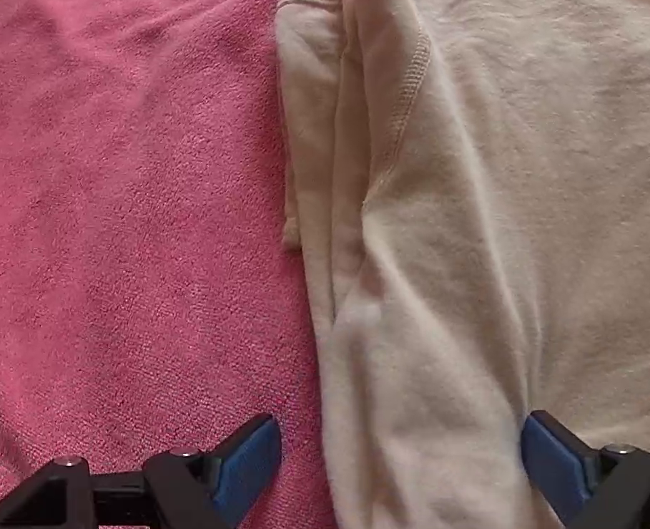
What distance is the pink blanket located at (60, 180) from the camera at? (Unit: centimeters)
Approximately 20.5cm.
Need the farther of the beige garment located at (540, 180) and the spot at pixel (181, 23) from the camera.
It's the spot at pixel (181, 23).
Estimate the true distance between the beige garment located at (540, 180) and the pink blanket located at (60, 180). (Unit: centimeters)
Around 18.8cm, point to point.
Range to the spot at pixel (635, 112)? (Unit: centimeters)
It's 17.2cm away.
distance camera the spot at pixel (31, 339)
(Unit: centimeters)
That's 17.9cm.
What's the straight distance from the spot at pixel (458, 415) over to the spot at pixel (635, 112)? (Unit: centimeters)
That's roughly 13.3cm.
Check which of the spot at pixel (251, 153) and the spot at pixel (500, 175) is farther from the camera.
It would be the spot at pixel (251, 153).
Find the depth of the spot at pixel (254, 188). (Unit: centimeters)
Close to 19.4cm.
